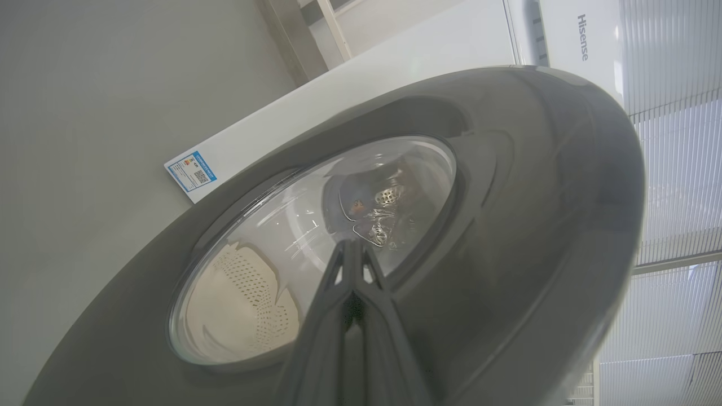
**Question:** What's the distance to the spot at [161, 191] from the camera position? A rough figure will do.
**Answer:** 58 cm or so.

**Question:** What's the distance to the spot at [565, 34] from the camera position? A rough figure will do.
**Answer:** 32 cm or so.

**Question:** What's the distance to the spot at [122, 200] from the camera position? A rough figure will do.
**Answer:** 51 cm or so.

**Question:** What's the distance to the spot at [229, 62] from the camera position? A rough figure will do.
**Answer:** 82 cm or so.

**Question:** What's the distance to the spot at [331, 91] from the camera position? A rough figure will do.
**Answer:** 40 cm or so.

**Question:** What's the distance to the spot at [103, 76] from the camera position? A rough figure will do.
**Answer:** 52 cm or so.

